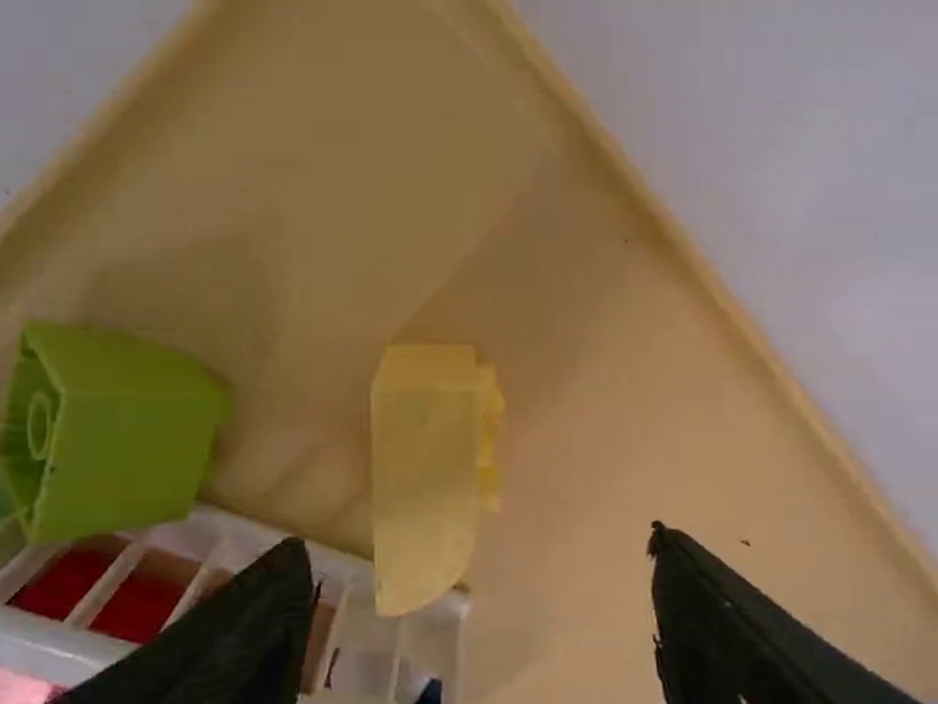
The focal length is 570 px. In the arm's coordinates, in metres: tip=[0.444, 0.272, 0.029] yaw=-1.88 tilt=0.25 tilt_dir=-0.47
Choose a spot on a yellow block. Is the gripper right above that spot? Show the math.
Yellow block: at (424, 484)
Spot straight below the gripper: (480, 512)
Offset right in the image ~ -0.011 m
Offset up in the image ~ 0.006 m
Image right, in the arm's axes = (cos(yaw), sin(yaw)) = (cos(-1.88), sin(-1.88)) = (-0.304, -0.953)
Image up, in the arm's axes = (-sin(yaw), cos(yaw)) = (0.953, -0.304)
Move = offset right * image right + offset up * image up = -0.011 * (-0.304, -0.953) + 0.006 * (0.953, -0.304) = (0.009, 0.009) m
Target = tip + move = (0.444, 0.272) + (0.009, 0.009) = (0.453, 0.281) m
Distance to move = sqrt(0.009**2 + 0.009**2) = 0.013 m
Lined up (within 0.02 m)? 0.013 < 0.02, so yes
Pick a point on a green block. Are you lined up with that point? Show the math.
Green block: at (134, 440)
Spot straight below the gripper: (480, 512)
Offset right in the image ~ -0.067 m
Offset up in the image ~ 0.015 m
Image right, in the arm's axes = (cos(yaw), sin(yaw)) = (cos(-1.88), sin(-1.88)) = (-0.304, -0.953)
Image up, in the arm's axes = (-sin(yaw), cos(yaw)) = (0.953, -0.304)
Move = offset right * image right + offset up * image up = -0.067 * (-0.304, -0.953) + 0.015 * (0.953, -0.304) = (0.035, 0.059) m
Target = tip + move = (0.444, 0.272) + (0.035, 0.059) = (0.479, 0.331) m
Distance to move = sqrt(0.035**2 + 0.059**2) = 0.069 m
Lined up (within 0.02 m)? 0.069 >= 0.02, so no
